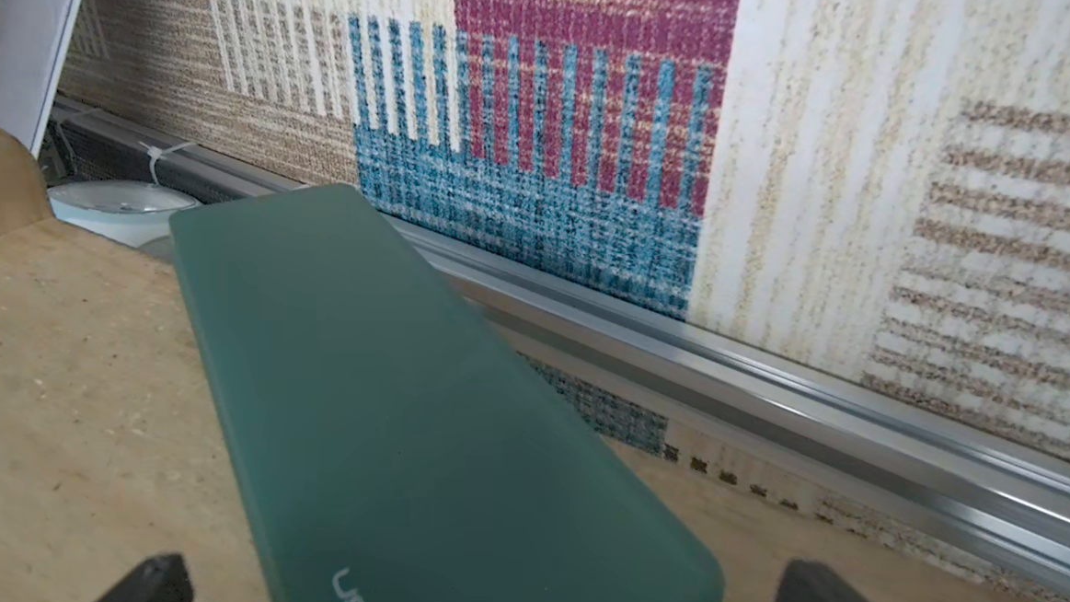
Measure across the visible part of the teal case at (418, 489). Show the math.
Real size ≈ 7.1 cm
Edges: (254, 537), (598, 438)
Size in pixels = √((598 - 254)² + (537 - 438)²) = 358 px
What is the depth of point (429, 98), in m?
0.34
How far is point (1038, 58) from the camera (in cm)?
19.1
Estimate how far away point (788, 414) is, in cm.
25.4
